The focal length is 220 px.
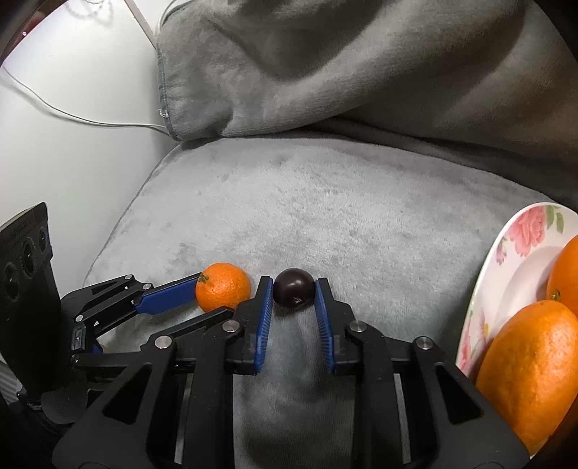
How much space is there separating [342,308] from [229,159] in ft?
0.67

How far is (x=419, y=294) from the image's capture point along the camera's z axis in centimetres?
10.7

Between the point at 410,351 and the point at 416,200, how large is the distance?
0.11 meters

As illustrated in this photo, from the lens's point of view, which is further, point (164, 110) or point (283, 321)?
point (164, 110)

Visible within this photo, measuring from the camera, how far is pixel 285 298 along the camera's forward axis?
11.8 cm

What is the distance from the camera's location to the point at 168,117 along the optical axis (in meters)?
0.24

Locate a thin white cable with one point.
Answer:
(72, 115)

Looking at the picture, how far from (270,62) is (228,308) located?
0.685ft

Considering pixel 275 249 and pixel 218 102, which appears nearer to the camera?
pixel 275 249

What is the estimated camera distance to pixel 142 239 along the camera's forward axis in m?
0.22

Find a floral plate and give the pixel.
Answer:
[505,274]

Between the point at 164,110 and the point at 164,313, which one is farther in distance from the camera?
the point at 164,110

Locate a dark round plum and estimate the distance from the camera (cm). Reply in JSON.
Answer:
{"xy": [293, 292], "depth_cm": 11.7}

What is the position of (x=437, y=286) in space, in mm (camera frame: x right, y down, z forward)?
(84, 34, 105)

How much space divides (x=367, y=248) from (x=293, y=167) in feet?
0.33

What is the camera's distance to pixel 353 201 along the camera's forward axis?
0.15 metres

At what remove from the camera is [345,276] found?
0.13 metres

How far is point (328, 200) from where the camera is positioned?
16.2 cm

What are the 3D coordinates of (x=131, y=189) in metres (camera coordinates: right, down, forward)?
(-0.256, -0.062, 0.286)

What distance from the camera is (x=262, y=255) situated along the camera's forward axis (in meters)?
0.16
